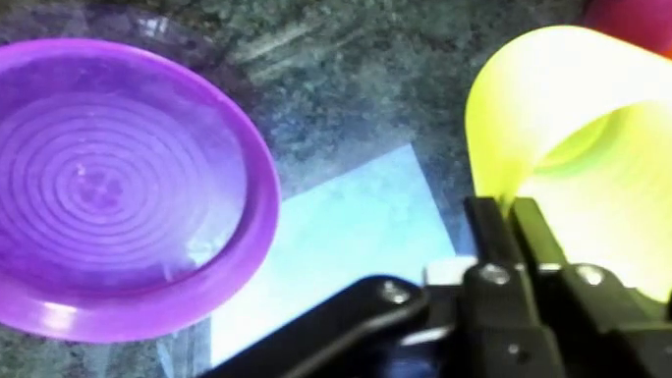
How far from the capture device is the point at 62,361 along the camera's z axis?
1.496 feet

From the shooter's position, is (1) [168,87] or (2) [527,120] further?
(1) [168,87]

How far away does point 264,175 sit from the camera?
37.8 cm

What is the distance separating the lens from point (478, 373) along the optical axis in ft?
0.307

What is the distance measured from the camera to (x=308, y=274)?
0.441m

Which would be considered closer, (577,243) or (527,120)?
(527,120)

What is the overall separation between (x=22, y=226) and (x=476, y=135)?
0.286 m

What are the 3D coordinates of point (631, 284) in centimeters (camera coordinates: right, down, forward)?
(8.3, 2.7, 20.0)

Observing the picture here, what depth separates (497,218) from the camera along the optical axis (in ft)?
0.503

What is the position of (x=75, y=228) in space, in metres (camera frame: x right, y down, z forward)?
(-0.140, 0.021, 0.394)

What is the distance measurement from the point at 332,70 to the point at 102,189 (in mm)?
135

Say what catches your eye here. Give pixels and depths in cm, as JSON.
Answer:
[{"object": "purple plate", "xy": [76, 315], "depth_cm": 41.8}]

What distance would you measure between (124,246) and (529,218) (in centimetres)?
29.9

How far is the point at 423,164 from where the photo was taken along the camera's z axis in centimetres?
40.5

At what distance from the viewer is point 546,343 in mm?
99

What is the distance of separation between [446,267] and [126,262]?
306 mm

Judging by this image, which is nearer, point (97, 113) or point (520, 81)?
point (520, 81)

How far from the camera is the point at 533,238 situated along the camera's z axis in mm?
144
